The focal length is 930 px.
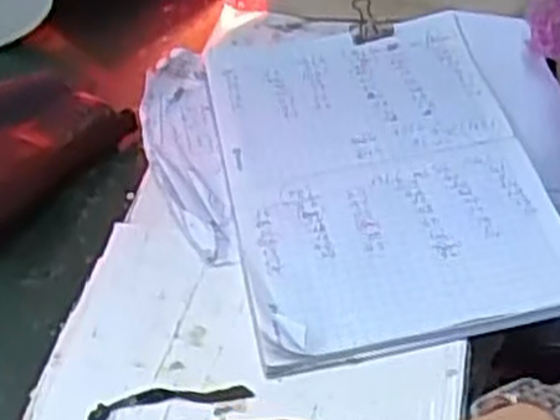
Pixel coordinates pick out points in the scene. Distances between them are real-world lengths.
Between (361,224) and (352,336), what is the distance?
0.095 meters

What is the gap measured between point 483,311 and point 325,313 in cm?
9.3

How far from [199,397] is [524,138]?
303 mm

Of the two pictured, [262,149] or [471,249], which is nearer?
[471,249]

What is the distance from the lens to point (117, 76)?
844 millimetres

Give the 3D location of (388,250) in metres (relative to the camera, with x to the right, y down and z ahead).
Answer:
(0.069, 0.026, 0.588)

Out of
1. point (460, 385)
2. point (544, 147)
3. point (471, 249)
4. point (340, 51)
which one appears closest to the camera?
point (460, 385)

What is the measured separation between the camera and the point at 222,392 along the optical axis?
0.527 metres

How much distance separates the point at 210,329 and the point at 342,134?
19.3cm

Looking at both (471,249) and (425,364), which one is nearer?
(425,364)

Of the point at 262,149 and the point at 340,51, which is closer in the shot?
the point at 262,149

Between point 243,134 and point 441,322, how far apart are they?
22.3cm

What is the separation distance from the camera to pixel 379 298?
553mm

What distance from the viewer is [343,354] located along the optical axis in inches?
20.91

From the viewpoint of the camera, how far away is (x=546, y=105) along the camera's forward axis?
0.682 m

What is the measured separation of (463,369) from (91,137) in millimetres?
345

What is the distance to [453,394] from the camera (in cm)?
51.7

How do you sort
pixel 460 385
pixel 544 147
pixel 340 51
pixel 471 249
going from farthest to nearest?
1. pixel 340 51
2. pixel 544 147
3. pixel 471 249
4. pixel 460 385

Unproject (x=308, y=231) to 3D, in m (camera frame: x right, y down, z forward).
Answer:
(0.019, 0.014, 0.602)

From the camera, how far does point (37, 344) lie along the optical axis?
606 mm

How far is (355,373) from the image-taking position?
20.74 inches

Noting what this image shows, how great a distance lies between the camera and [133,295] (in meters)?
0.587

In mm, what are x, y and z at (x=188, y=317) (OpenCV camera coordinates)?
(-55, 65, 569)
